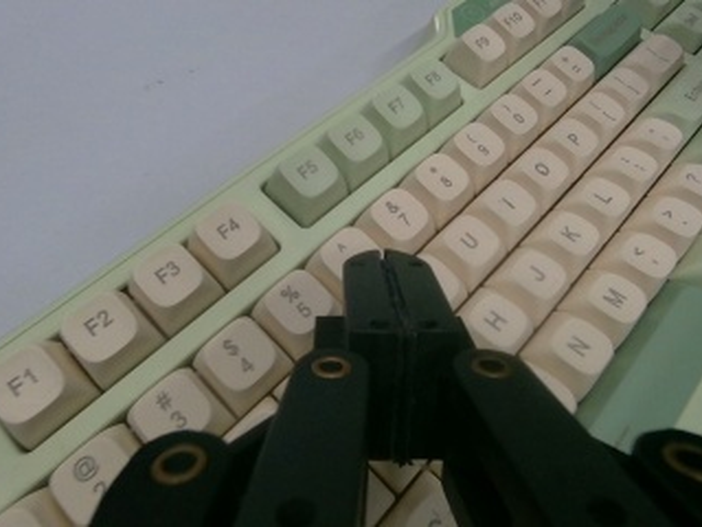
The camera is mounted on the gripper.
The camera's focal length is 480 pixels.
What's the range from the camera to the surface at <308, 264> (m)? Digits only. 0.123
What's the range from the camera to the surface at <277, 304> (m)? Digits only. 0.115
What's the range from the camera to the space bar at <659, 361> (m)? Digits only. 0.121
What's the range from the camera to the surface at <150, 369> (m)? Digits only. 0.110
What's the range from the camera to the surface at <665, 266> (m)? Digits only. 0.134
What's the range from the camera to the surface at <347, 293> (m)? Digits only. 0.086
